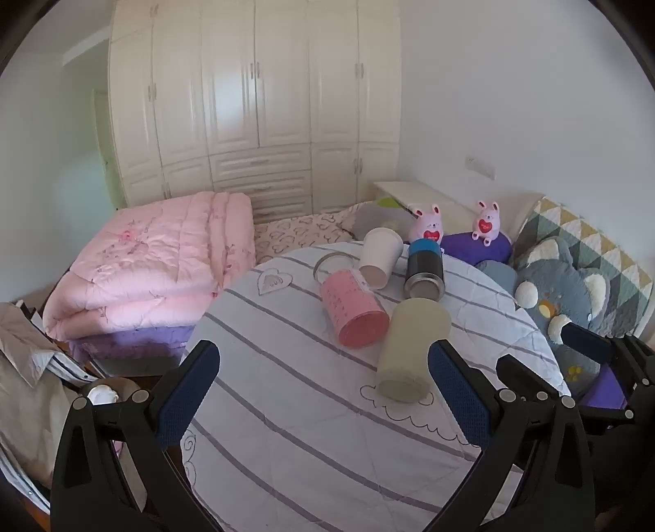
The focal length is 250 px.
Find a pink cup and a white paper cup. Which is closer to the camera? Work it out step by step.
Pink cup: pixel (354, 311), depth: about 27.6 cm
White paper cup: pixel (380, 258), depth: about 38.1 cm
Compare the depths: 27.6 < 38.1
Closer to the camera: pink cup
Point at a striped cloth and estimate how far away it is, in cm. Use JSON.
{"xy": [287, 409], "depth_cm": 23.3}
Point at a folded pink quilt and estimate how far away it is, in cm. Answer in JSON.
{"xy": [152, 262], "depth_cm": 72.9}
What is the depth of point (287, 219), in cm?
157.8
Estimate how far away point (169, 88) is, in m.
1.191
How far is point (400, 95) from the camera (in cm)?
163.0
